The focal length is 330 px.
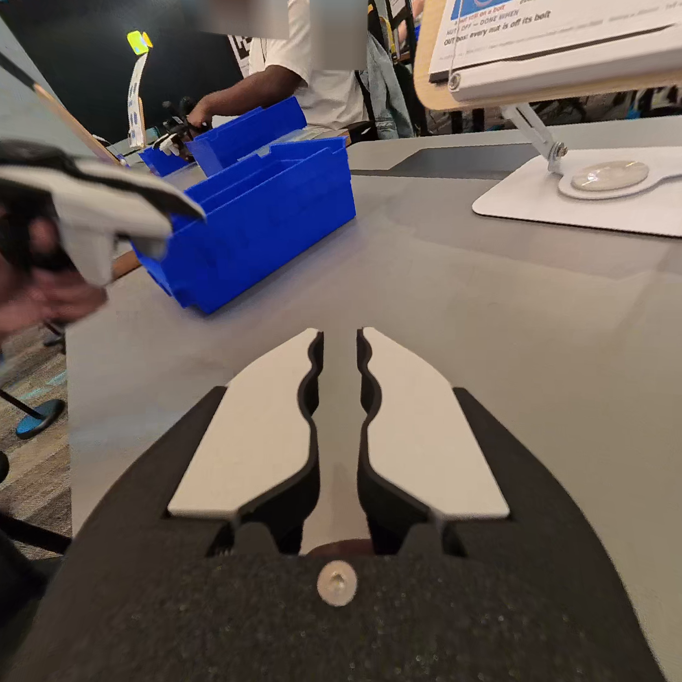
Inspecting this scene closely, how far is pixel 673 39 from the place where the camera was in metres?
0.192

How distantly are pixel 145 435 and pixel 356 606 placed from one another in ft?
1.006

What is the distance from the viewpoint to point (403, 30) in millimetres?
1186

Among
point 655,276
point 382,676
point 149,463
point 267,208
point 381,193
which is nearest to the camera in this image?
point 382,676

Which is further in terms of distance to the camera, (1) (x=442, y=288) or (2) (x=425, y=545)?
(1) (x=442, y=288)

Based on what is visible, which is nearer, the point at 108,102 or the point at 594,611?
the point at 594,611

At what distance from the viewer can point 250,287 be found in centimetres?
44.3

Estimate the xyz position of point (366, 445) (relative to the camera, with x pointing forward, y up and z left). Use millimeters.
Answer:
(75, -24, -6)

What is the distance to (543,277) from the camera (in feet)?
0.918

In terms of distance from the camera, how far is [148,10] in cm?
297.0

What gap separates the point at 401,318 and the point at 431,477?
23.7 cm

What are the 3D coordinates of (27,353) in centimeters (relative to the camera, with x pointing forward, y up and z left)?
(257.5, -10.2, 246.2)

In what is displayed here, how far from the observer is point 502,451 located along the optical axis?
74 mm

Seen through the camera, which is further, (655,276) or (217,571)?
(655,276)

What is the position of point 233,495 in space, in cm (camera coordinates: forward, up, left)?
(6.4, -3.1, 2.1)

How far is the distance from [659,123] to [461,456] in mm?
580

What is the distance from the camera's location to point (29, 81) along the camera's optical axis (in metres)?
0.866

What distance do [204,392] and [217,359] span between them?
0.044m

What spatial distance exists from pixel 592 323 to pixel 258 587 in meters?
0.267

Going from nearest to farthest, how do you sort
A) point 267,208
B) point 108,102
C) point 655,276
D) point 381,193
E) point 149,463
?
point 149,463 → point 655,276 → point 267,208 → point 381,193 → point 108,102

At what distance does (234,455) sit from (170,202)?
0.217m

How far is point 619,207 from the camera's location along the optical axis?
310 millimetres

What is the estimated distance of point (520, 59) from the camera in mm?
269
